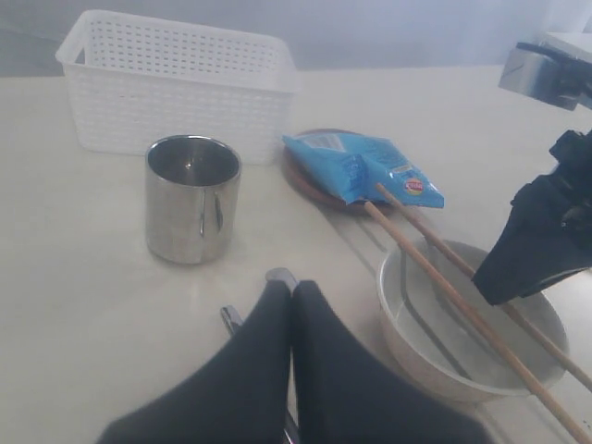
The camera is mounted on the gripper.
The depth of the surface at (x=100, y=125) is 44.1cm.
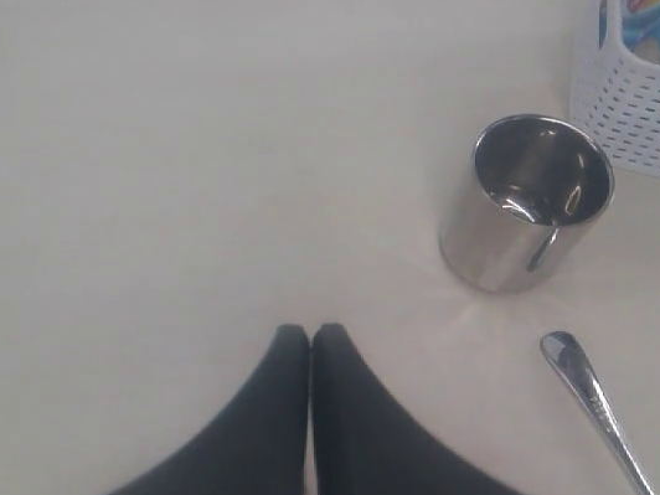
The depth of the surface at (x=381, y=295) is 35.8cm.
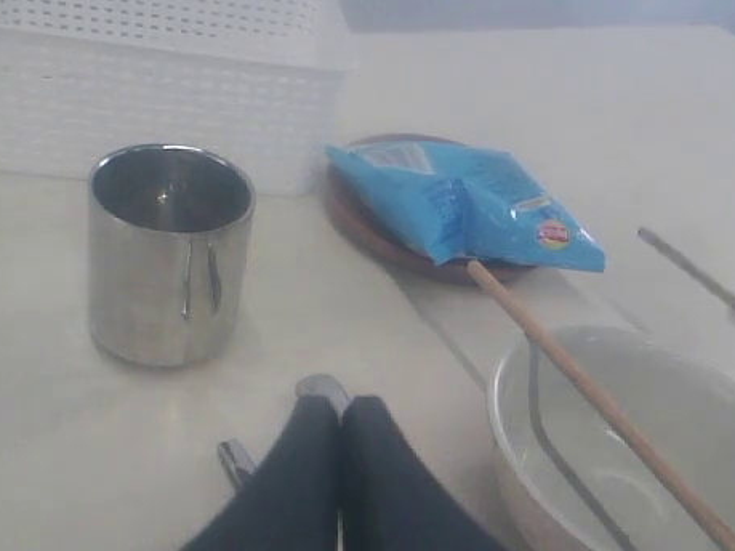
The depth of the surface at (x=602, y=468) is 36.1cm.
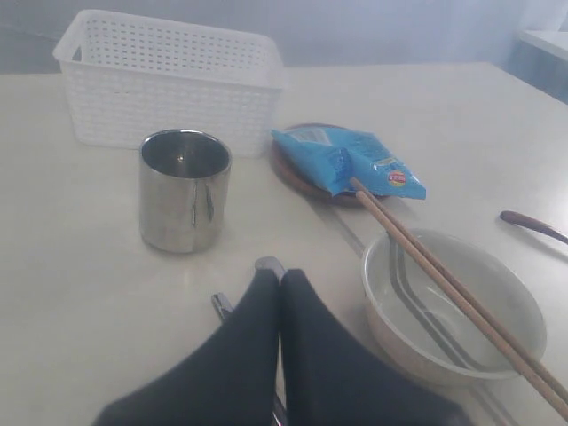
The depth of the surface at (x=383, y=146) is 48.3cm.
